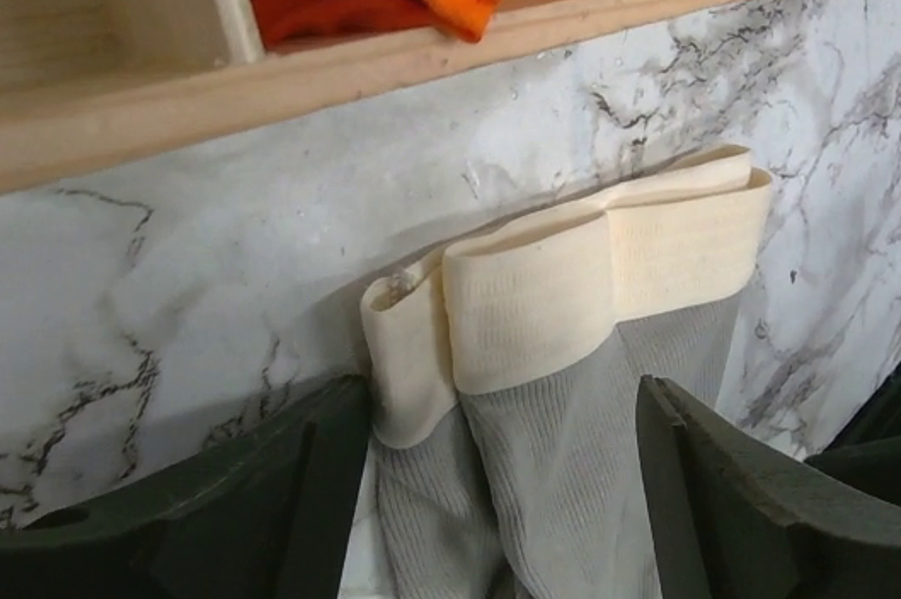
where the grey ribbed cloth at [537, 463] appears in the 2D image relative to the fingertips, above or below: below
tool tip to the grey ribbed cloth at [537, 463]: 1.6 inches
